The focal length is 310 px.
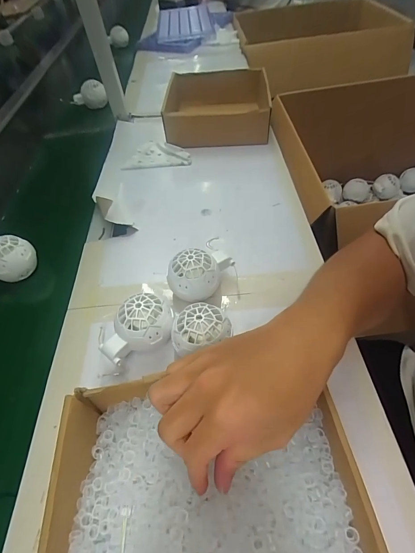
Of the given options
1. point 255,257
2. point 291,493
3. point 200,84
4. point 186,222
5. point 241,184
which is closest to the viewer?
point 291,493

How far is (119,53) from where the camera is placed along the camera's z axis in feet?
3.590

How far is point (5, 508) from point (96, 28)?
2.287ft

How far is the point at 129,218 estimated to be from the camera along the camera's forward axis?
1.570 feet

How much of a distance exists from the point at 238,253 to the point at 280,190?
0.145 m

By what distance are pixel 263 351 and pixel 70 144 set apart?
26.84 inches

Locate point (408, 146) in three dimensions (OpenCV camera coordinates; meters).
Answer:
(0.505, -0.328, 0.784)

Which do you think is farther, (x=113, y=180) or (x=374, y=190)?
(x=374, y=190)

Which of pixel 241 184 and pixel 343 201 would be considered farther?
pixel 343 201

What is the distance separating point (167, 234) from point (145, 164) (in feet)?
0.645

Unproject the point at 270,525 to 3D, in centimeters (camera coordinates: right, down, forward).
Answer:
(4.4, 17.5, 21.9)

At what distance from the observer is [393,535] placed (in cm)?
25.0

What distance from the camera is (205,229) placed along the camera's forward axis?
47.4 centimetres

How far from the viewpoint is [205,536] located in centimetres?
21.9

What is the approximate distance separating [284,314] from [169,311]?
0.131 m

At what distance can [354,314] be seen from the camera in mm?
252

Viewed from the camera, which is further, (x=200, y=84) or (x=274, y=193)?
(x=200, y=84)

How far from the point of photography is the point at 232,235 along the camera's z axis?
0.466 meters

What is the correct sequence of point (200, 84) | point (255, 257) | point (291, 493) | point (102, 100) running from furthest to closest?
1. point (102, 100)
2. point (200, 84)
3. point (255, 257)
4. point (291, 493)

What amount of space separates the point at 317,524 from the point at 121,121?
73.3 centimetres

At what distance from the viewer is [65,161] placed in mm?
681

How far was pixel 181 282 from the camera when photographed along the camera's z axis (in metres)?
0.356

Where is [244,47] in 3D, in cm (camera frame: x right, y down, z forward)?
(10.7, -65.5, 89.4)
